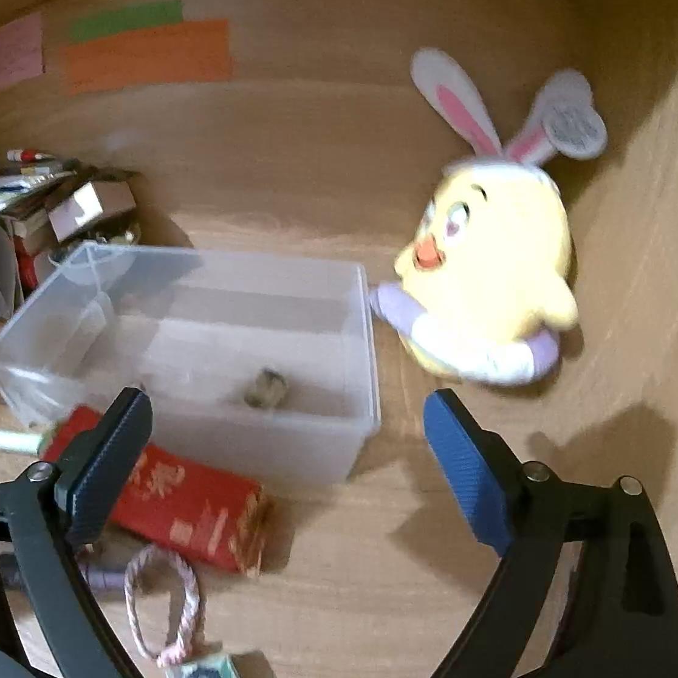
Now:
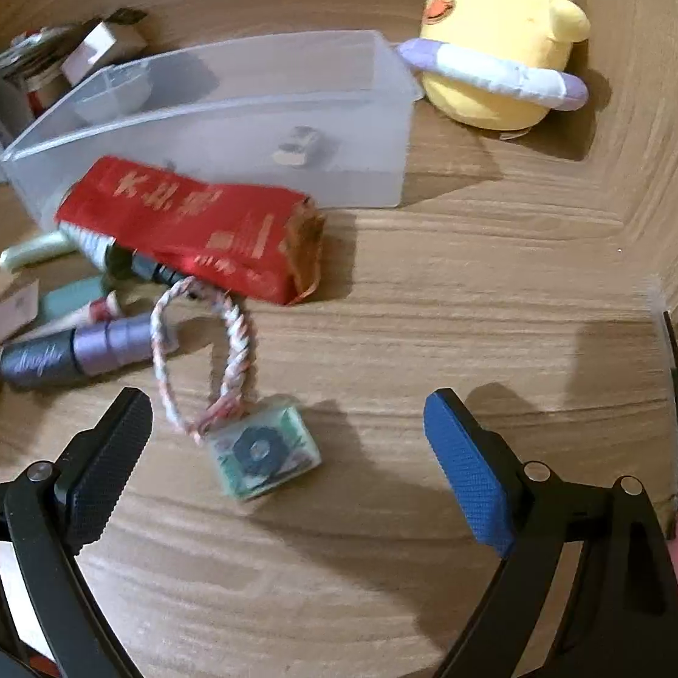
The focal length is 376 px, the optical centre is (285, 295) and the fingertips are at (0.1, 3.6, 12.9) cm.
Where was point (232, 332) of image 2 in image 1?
[187, 589]
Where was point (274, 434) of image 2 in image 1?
[214, 673]
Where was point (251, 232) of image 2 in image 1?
[208, 527]
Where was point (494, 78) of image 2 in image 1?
[464, 368]
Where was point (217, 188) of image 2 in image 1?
[180, 464]
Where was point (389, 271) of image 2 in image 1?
[322, 552]
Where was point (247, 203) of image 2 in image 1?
[206, 492]
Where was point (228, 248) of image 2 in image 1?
[188, 543]
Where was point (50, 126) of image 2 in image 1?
[31, 319]
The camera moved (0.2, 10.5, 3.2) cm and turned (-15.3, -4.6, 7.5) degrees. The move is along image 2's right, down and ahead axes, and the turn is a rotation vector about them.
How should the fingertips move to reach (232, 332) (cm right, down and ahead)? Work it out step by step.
In image 1: (187, 589)
Lens distortion: too large to triangulate
Depth by eye ≈ 16.5 cm
Right of the camera = (x − centre x) × depth / focal length = (232 − 285) × 16.5 / 376 = -2.3 cm
Down from the camera = (y − centre y) × depth / focal length = (332 − 295) × 16.5 / 376 = 1.6 cm
From the fingertips = (right, down, depth) − fingertips = (-2.3, 1.6, 16.5) − (0.1, 3.6, 12.9) = (-2.4, -2.0, 3.6) cm
Would the fingertips close on that exact spot? no
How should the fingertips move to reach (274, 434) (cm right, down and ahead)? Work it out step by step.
In image 1: (214, 673)
Lens distortion: too large to triangulate
Depth by eye ≈ 12.5 cm
Right of the camera ≈ -0.4 cm
Down from the camera ≈ 4.9 cm
From the fingertips = (right, down, depth) − fingertips = (-0.4, 4.9, 12.5) − (0.1, 3.6, 12.9) = (-0.5, 1.3, -0.4) cm
Would the fingertips close on that exact spot? maybe
